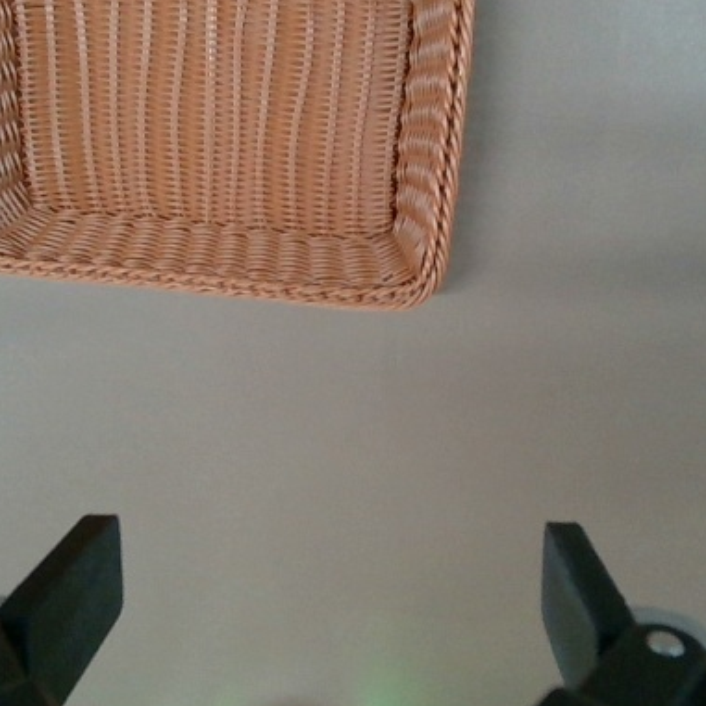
The lateral move that lines the hand up with the basket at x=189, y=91 is 12.4 cm to the left.
In this image, the depth of the basket is roughly 50.7 cm.
Looking through the wrist camera, the vertical separation between the gripper's forward line and the basket is 17.2 cm up.
